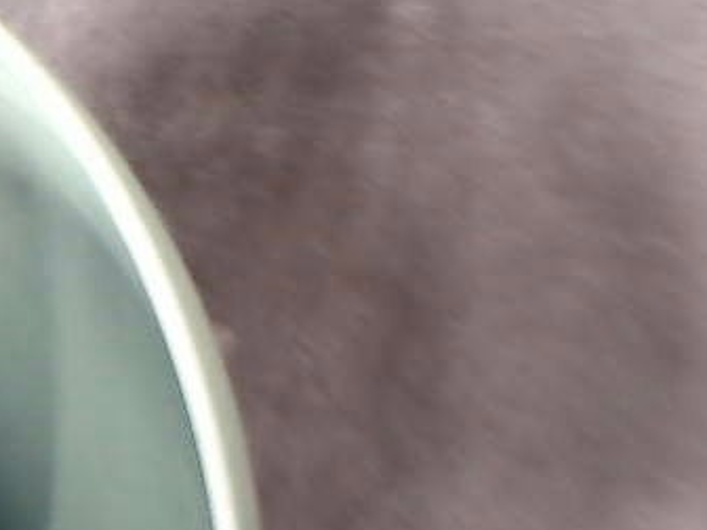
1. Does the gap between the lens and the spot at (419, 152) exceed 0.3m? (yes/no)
no
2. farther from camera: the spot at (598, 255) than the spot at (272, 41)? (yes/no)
no
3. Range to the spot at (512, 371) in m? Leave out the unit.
0.201
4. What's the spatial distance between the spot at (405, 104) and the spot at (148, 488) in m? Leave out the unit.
0.127
